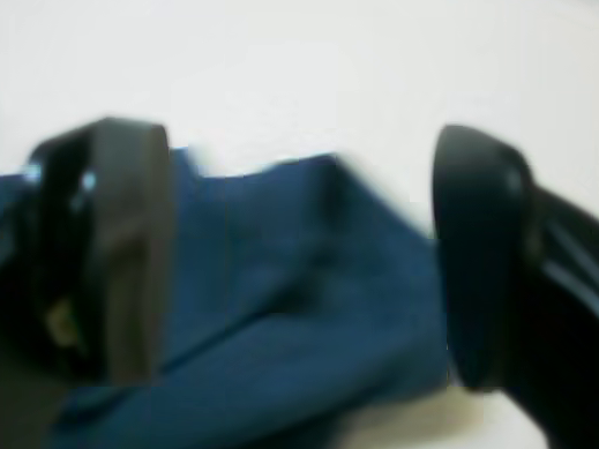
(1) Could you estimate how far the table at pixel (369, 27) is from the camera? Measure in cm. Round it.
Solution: Somewhere near 38 cm.
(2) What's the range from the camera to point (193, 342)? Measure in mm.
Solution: That's 257 mm.
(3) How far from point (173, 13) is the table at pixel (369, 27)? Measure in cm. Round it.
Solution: The distance is about 12 cm.
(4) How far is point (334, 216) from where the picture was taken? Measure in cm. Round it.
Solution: About 30 cm from the camera.
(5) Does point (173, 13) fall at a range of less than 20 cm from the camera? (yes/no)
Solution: no
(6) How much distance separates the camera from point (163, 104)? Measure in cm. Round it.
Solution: Close to 33 cm.
